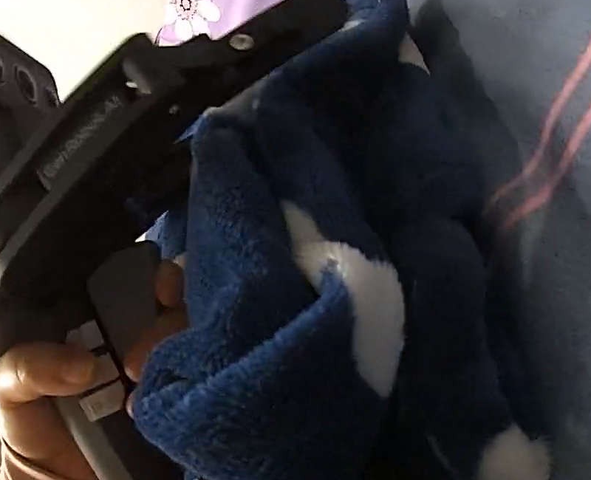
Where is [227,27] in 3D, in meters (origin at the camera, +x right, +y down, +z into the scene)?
(-0.180, -0.571, 1.112)

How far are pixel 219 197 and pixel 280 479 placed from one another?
0.238ft

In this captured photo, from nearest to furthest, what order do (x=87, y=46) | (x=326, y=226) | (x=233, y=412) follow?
(x=233, y=412) < (x=326, y=226) < (x=87, y=46)

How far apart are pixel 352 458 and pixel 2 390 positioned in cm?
13.7

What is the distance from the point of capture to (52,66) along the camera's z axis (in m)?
1.416

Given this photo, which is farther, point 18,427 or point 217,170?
point 18,427

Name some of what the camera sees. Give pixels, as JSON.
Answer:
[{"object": "fleece", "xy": [306, 316]}]

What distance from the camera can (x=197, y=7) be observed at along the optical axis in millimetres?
1131

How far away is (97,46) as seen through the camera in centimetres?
135.6

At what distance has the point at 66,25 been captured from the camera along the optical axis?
1300 mm

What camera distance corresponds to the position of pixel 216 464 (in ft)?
0.253

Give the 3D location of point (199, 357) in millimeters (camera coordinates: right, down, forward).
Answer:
(-19, 23, 87)

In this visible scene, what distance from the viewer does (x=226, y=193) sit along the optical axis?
0.394 ft

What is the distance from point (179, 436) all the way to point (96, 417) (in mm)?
100

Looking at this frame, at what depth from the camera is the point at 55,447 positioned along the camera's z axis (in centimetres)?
16.0

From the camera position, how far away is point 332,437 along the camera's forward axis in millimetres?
83

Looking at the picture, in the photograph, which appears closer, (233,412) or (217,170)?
(233,412)
